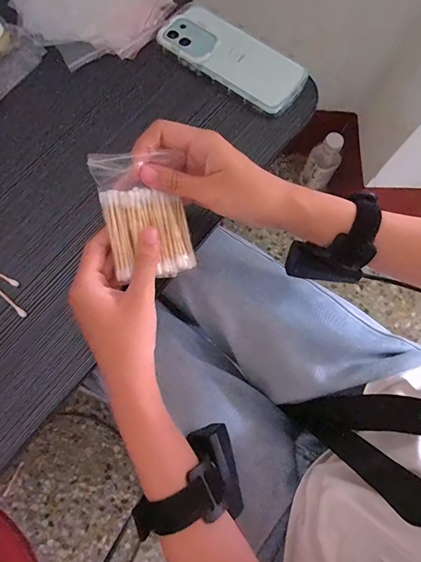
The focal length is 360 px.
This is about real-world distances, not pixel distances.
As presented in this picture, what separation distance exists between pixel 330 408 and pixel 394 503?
0.299 feet

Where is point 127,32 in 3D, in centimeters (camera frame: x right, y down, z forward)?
(-9.3, -27.7, 39.7)

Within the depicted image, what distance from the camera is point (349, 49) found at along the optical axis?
0.662m

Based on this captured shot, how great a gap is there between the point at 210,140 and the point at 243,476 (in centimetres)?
29.9

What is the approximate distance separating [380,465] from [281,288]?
0.579 ft

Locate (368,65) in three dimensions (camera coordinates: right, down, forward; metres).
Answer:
(0.294, -0.401, 0.662)

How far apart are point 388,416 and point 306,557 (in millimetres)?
137

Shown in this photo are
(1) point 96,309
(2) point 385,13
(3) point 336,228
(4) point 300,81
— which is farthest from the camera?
(2) point 385,13

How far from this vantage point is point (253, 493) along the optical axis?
332 millimetres

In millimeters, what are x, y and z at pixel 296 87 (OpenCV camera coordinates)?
(94, -212, 389)

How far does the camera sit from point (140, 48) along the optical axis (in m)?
0.399

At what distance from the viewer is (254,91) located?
1.269 ft

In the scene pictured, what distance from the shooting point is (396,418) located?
1.000 feet

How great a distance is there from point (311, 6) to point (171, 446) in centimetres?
74.3

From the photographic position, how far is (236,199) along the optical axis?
28.2 cm

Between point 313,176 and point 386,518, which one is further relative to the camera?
point 313,176

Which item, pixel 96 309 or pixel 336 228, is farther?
pixel 336 228

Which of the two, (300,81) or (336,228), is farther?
(300,81)

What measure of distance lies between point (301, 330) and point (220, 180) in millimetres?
178

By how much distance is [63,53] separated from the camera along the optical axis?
395mm

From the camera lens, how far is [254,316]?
36.7 centimetres

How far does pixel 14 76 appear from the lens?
39.0cm

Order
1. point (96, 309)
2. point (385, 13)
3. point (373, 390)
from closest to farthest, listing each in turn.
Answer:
point (96, 309), point (373, 390), point (385, 13)
